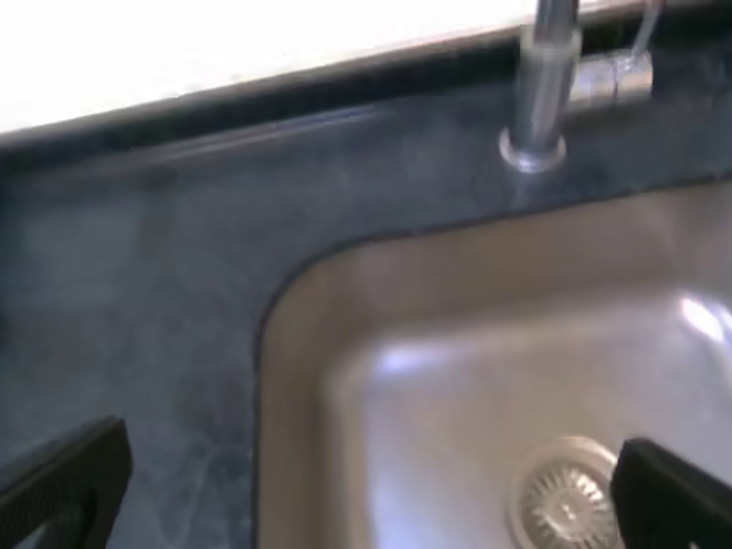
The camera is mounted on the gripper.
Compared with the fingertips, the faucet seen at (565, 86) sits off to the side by 94 mm right.
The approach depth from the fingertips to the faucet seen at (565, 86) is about 241 mm.
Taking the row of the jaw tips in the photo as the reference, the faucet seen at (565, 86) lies above it.
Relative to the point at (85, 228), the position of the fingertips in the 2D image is lower.
